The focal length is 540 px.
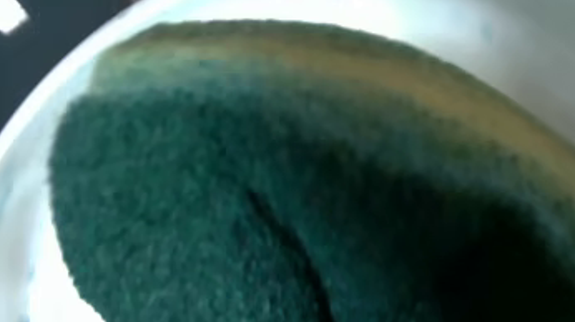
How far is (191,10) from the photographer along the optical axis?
11.0 centimetres

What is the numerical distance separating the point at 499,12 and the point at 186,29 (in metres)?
0.069

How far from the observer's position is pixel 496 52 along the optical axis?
0.406 ft

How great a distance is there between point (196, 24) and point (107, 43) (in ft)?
0.057

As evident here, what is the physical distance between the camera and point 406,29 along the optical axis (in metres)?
0.120

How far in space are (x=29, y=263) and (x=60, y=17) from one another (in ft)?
0.168

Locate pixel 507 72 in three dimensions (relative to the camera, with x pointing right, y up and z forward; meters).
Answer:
(0.053, 0.021, 0.125)

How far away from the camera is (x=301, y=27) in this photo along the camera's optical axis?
11.4 centimetres

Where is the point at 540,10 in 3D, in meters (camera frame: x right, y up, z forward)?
(0.057, 0.034, 0.118)

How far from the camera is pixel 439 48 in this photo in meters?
0.123

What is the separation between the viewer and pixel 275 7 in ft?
0.373

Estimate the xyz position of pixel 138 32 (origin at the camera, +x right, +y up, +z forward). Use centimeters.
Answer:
(-2.9, 2.5, 10.9)

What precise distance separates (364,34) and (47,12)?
66 mm

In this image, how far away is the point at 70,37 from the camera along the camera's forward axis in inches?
4.61

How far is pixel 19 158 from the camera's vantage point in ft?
0.348

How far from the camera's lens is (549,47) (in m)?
0.123
